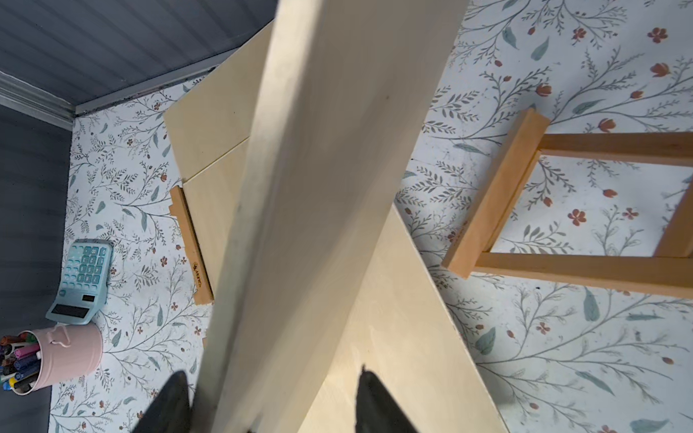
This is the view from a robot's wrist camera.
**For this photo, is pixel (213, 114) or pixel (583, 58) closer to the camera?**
Of pixel (583, 58) and pixel (213, 114), the one nearer the lens is pixel (583, 58).

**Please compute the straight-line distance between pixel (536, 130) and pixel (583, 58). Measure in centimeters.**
Pixel (583, 58) lies at a distance from pixel (536, 130) of about 12.5 centimeters.

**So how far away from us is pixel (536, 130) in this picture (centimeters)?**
The depth of pixel (536, 130) is 41.4 centimeters.

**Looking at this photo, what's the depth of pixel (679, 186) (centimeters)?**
The range from the camera to pixel (679, 186) is 42.9 centimeters.

